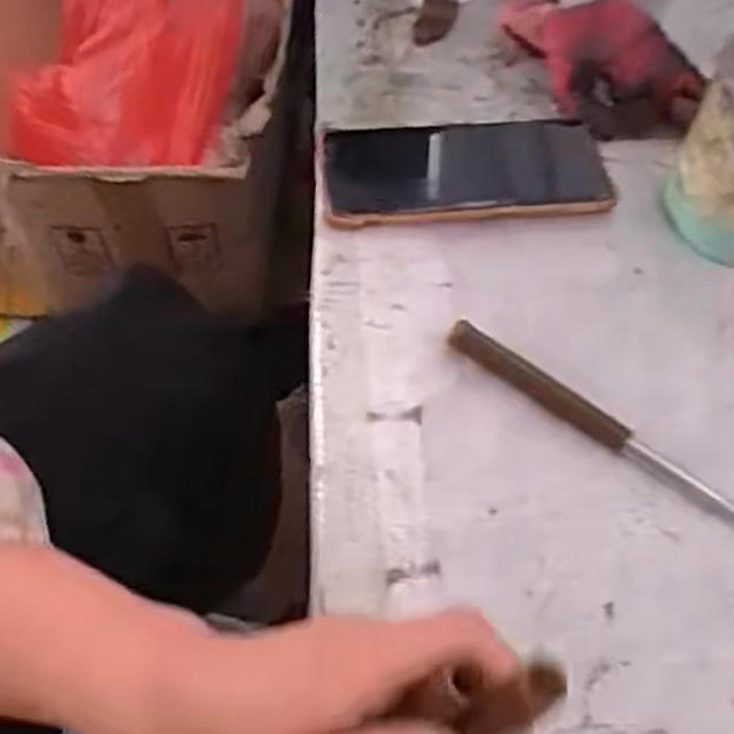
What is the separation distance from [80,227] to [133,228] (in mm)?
42

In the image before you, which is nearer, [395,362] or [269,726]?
[269,726]

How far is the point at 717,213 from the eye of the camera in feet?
1.45

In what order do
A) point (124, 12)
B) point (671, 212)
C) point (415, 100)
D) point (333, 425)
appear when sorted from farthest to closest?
point (124, 12) > point (415, 100) > point (671, 212) > point (333, 425)

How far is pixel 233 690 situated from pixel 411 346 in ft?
0.65

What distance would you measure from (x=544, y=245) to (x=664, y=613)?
207 mm

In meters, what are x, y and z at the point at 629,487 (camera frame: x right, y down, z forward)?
(0.117, 0.054, 0.365)

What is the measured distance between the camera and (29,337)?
0.42 m

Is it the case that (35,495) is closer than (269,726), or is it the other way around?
(269,726)

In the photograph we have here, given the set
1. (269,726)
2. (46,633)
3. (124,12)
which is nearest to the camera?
(269,726)

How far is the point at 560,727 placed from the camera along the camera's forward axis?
1.014 feet

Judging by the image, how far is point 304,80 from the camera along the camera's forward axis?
0.80 metres

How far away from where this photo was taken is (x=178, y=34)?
77.4cm

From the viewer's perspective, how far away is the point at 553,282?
1.425ft

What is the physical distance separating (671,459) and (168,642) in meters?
0.23

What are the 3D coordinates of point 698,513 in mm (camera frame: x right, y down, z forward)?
(145, 64, 358)

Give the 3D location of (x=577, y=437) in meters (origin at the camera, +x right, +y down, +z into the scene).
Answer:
(0.097, 0.033, 0.380)

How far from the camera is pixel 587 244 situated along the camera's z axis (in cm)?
45.0

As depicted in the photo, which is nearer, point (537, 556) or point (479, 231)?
point (537, 556)

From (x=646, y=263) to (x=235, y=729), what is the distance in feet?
1.03

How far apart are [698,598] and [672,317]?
14.7 cm

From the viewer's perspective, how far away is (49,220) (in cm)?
67.5

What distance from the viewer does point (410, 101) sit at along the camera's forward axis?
53.7 cm
